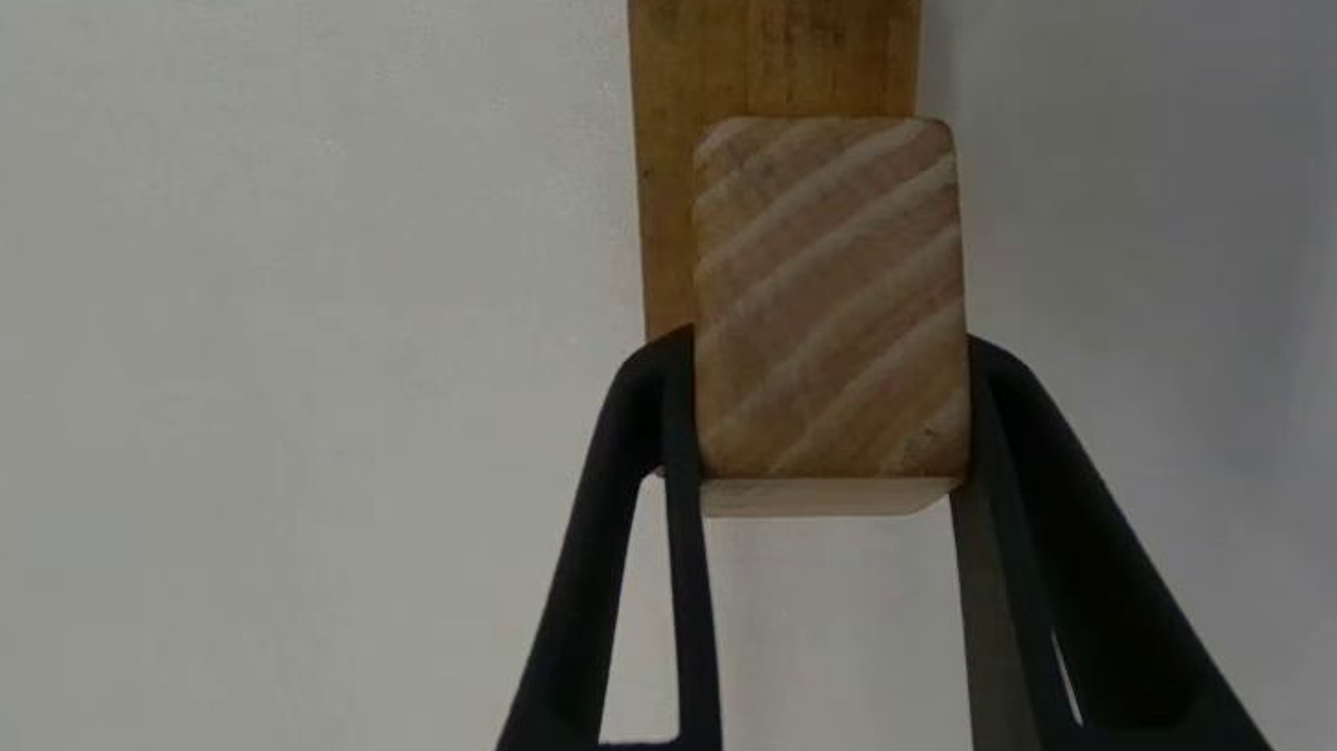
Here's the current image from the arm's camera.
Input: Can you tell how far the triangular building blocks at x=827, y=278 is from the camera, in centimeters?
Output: 10.0 cm
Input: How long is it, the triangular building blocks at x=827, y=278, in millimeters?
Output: 32 mm
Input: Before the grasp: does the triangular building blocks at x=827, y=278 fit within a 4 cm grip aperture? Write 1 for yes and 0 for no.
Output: 1
